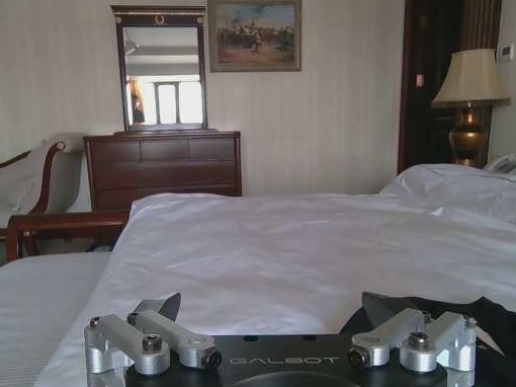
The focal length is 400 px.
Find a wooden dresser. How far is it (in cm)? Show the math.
Location: (131, 165)
Edge pixels: (89, 174), (240, 160)
Span in the image = sqrt((240 - 89)^2 + (174 - 160)^2) = 152 px
Physical span: about 111.7 cm
Distance from the camera = focal length * physical span / span in the image = 400 * 111.7 / 152 = 293.9 cm
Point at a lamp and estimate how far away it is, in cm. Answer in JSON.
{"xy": [473, 86], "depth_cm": 226.9}
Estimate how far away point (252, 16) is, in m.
3.29
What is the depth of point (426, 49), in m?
3.39
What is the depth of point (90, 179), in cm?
290.6
